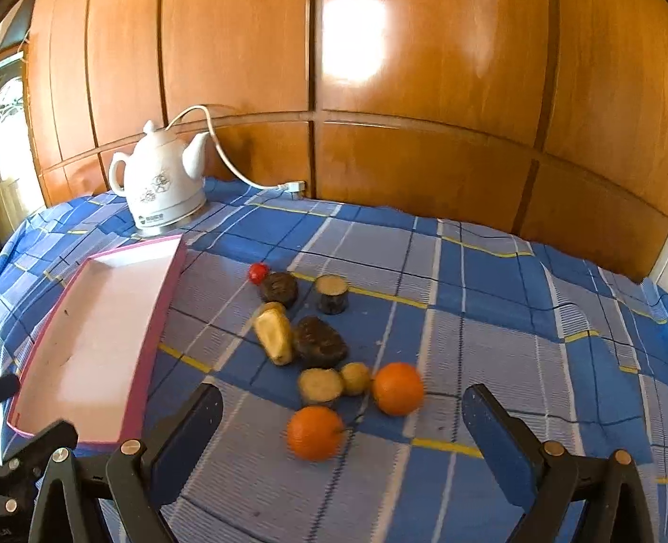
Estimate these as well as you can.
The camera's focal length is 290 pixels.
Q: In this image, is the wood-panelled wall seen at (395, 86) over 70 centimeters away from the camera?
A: no
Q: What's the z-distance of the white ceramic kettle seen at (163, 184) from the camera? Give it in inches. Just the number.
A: 16
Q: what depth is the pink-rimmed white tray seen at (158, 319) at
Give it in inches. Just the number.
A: 10
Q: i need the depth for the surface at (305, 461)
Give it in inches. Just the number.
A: 7
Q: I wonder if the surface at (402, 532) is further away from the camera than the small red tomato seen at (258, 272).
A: no
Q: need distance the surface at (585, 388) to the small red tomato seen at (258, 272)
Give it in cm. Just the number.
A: 39
